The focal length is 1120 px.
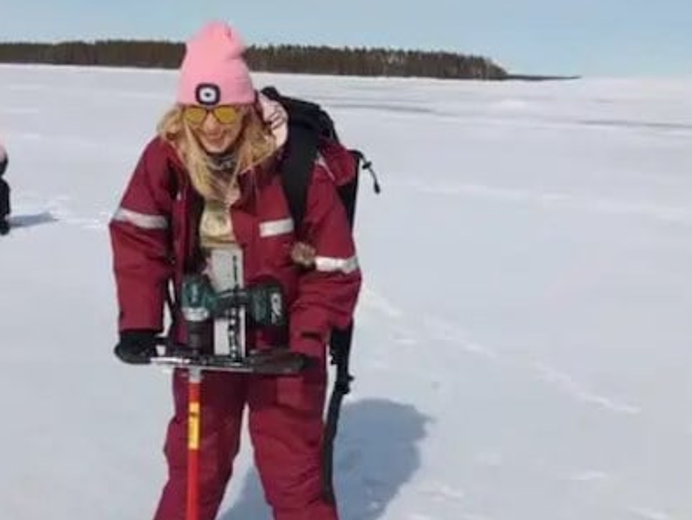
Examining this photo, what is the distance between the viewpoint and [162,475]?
15.2ft

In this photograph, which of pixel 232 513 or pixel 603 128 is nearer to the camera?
pixel 232 513

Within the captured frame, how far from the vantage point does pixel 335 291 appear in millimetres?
3200

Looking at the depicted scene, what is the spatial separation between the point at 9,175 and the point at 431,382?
1148 cm

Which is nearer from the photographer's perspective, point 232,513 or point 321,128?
point 321,128

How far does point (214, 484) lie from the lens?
3.47m

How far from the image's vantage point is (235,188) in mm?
3139

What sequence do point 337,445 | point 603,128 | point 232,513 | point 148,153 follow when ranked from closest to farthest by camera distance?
1. point 148,153
2. point 232,513
3. point 337,445
4. point 603,128

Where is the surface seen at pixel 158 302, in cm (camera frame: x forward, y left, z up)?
(325, 55, -12)

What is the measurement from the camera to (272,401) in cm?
335

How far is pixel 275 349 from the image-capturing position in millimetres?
3211

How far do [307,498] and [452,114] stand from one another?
97.5ft

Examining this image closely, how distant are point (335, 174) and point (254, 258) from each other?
1.13ft

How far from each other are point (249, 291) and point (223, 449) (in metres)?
0.58

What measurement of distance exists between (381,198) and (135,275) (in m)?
11.2

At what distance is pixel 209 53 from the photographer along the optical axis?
305cm

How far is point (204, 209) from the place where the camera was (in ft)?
10.5

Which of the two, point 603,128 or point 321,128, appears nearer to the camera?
point 321,128

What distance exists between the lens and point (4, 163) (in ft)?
36.0

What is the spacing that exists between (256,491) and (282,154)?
1.83m

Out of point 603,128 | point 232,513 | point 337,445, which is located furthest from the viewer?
point 603,128

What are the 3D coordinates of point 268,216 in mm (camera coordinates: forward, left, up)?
(3185, 220, 125)

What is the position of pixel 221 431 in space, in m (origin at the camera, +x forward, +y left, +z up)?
(3.43, 0.38, -0.53)
